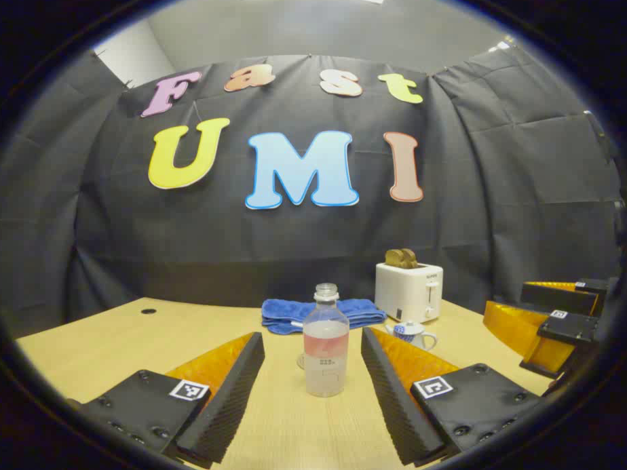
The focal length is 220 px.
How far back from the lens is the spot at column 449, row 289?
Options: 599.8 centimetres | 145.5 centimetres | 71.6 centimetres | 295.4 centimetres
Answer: 71.6 centimetres
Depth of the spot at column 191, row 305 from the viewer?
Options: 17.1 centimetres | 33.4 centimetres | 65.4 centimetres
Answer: 65.4 centimetres
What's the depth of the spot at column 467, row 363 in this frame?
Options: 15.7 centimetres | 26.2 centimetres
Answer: 26.2 centimetres
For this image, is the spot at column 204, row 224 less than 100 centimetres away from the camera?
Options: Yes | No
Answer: Yes
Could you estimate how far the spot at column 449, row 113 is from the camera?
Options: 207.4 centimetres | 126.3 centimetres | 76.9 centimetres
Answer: 76.9 centimetres
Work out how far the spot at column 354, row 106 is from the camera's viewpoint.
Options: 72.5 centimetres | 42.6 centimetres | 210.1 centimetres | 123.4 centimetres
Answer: 72.5 centimetres
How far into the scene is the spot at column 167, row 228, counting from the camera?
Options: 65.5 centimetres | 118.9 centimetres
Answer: 65.5 centimetres
